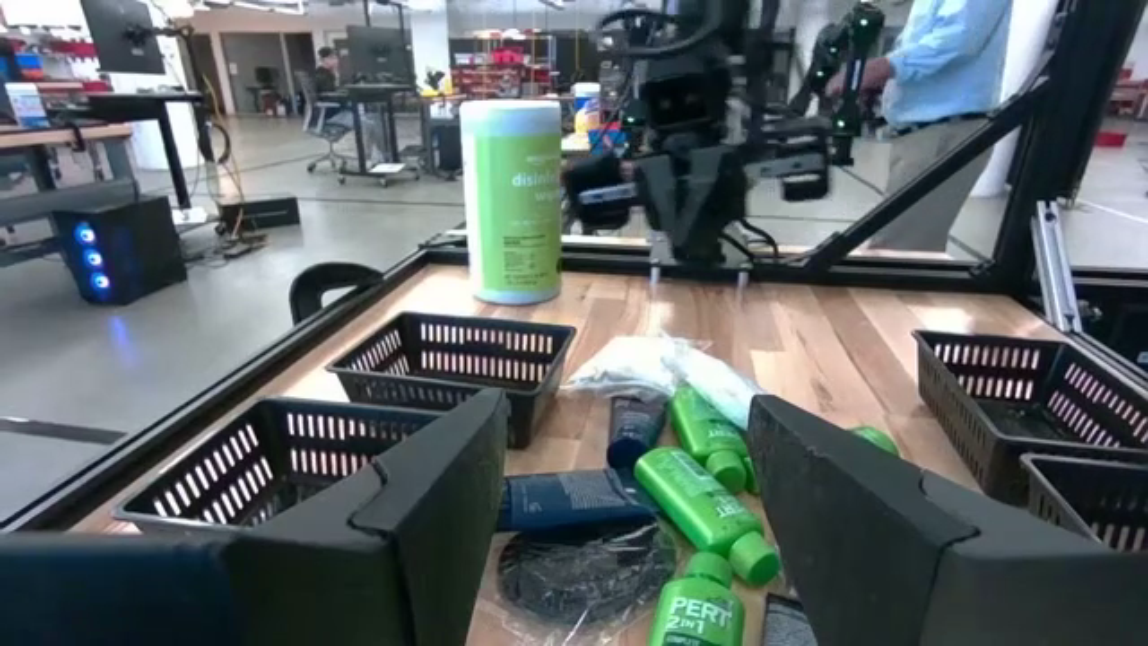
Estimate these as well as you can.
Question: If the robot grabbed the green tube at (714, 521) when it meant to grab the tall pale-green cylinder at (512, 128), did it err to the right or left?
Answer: right

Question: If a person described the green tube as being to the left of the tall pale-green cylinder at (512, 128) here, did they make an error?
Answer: yes

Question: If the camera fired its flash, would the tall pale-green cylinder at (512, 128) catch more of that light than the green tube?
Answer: no

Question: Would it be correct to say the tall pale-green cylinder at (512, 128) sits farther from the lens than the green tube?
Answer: yes

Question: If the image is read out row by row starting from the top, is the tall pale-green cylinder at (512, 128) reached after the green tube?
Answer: no

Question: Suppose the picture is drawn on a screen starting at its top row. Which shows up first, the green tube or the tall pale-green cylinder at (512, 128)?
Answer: the tall pale-green cylinder

